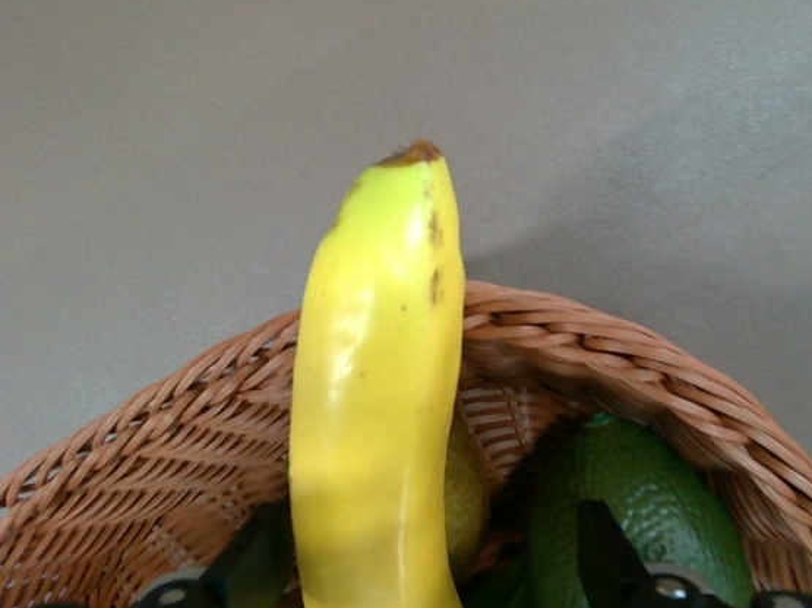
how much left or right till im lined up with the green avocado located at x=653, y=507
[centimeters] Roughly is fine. The arm's lateral step to align the jaws with the green avocado located at x=653, y=507 is 6 centimeters to the right.
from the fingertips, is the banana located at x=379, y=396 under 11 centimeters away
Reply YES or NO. YES.
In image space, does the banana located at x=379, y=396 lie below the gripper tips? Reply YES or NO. NO.
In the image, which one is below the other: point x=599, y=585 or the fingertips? Point x=599, y=585 appears below the fingertips in the image.
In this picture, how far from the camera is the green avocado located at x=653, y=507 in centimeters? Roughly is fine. From the viewpoint of this photo, the green avocado located at x=653, y=507 is 15 centimeters away.
